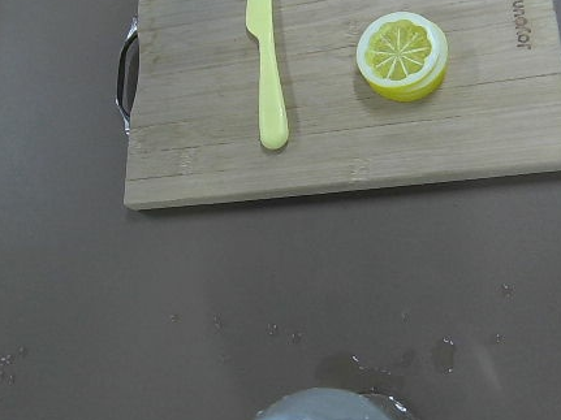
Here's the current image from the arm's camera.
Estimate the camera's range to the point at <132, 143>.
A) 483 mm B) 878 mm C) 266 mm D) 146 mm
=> A
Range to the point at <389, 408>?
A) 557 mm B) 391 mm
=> B
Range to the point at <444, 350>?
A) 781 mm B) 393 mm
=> B
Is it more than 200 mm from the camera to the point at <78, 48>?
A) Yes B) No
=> A
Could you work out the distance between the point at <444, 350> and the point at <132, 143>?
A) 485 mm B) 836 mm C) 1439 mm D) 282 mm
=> D
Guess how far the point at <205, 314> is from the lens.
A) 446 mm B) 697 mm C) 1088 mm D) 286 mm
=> A
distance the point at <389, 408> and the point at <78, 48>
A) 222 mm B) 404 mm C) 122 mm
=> B
